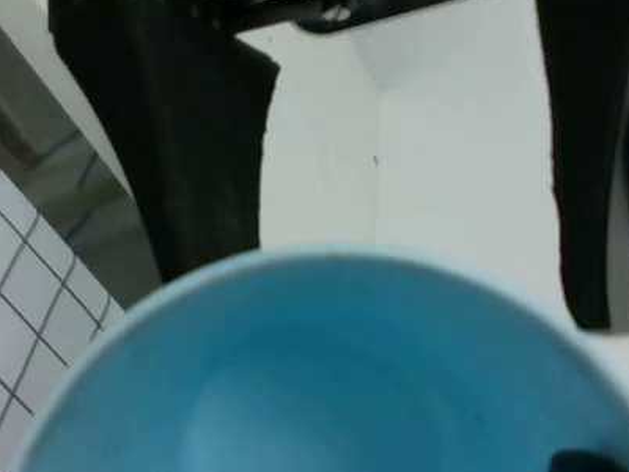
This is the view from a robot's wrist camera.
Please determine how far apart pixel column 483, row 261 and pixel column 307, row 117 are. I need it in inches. 10.0 inches
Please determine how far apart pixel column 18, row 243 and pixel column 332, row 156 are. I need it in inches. 19.6 inches
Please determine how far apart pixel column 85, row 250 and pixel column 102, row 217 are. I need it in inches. 2.3 inches
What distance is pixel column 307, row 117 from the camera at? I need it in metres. 0.977 metres
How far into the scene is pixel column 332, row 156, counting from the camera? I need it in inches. 39.4 inches
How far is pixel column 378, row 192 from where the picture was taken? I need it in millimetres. 1020 millimetres
